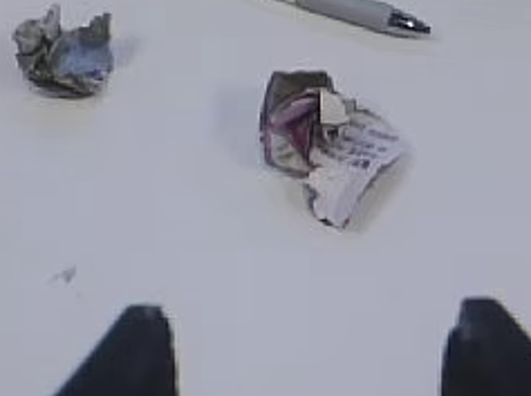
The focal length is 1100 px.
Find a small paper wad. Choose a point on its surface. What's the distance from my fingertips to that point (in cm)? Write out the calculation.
Where the fingertips would meet: pixel (303, 332), depth ≈ 12.1 cm
Small paper wad: pixel (321, 139), depth ≈ 39.0 cm
Ahead = object depth - fingertip depth = 39.0 - 12.1 = 26.9 cm
Right of the fingertips ≈ 0.4 cm
Down from the fingertips ≈ -1.2 cm
Straight-line distance = sqrt(ahead^2 + right^2 + down^2) = sqrt(26.9^2 + 0.4^2 + (-1.2)^2) = 26.9 cm
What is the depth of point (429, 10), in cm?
44.9
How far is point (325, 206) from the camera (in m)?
0.382
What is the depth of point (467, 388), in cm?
10.4
